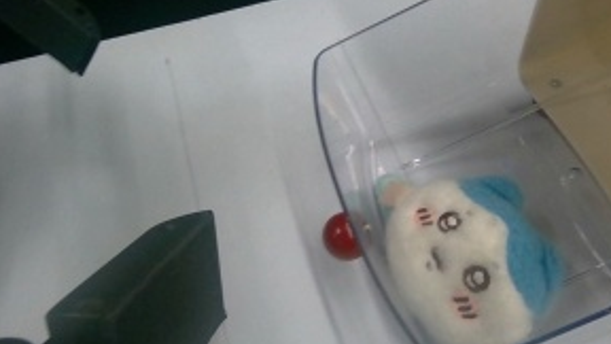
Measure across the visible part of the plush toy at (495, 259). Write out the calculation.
Real size ≈ 5.4 cm
Opposite edges: (394, 274), (555, 251)
Size in the image = √((555 − 394)² + (274 − 251)²) = 163 px
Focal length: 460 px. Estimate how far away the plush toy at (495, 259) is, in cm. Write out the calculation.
Depth = focal length × real size ÷ size in the image = 460 × 5.4 ÷ 163 = 15.2 cm
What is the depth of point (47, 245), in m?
0.20
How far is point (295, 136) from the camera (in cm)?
22.4
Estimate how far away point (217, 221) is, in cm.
20.2
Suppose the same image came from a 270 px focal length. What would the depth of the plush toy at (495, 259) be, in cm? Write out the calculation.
Depth = focal length × real size ÷ size in the image = 270 × 5.4 ÷ 163 = 8.9 cm
